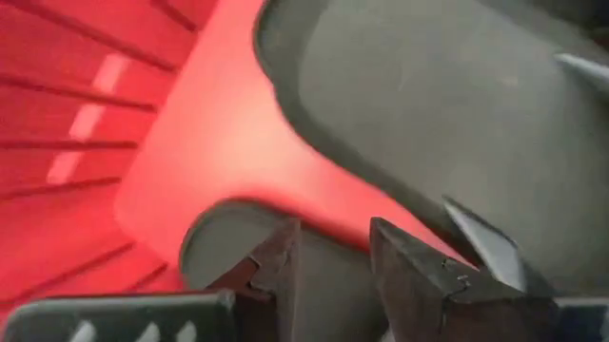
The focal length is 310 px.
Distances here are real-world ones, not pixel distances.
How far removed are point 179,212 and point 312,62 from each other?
0.481 ft

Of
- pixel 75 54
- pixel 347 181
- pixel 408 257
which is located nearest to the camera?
pixel 408 257

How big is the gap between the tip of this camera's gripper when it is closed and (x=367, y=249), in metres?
0.114

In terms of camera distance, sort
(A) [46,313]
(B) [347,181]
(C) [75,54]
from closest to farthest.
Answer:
(A) [46,313] < (C) [75,54] < (B) [347,181]

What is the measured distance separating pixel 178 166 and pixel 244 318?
0.699ft

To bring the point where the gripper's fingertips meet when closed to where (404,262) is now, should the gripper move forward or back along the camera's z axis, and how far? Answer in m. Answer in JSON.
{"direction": "back", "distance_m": 0.033}

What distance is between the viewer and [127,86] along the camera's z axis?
0.664ft

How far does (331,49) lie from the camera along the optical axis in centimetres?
18.3

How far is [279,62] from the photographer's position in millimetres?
189

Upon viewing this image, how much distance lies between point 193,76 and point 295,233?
177 millimetres

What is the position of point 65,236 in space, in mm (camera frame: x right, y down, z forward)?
(-159, 40, 200)

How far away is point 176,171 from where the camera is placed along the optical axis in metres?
0.231

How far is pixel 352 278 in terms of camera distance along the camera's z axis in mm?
194

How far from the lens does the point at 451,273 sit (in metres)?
0.067

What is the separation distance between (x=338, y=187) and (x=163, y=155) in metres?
0.134

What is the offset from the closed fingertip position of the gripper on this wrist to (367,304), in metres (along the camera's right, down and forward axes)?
(0.027, 0.060, 0.078)

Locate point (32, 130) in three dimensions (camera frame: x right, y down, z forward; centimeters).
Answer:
(-14.9, -2.4, 16.5)

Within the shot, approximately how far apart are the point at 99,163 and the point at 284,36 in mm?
157

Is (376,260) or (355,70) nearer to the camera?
(376,260)

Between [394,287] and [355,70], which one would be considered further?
[355,70]

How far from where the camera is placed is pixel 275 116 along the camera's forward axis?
0.218 m

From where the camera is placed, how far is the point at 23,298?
0.159 m

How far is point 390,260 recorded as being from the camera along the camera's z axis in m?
0.086

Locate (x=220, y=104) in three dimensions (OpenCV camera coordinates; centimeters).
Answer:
(-6.3, -5.1, 22.2)

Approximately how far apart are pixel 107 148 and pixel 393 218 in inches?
8.11

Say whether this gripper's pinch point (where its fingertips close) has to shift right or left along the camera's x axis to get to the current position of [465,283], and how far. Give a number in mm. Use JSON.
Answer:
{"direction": "right", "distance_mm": 22}
